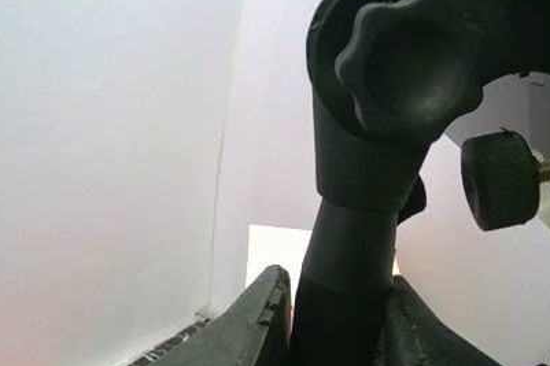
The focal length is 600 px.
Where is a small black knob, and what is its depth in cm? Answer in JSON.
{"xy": [499, 165], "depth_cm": 14.6}
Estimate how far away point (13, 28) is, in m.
0.560
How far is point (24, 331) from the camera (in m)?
0.659
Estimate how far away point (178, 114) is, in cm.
82.5
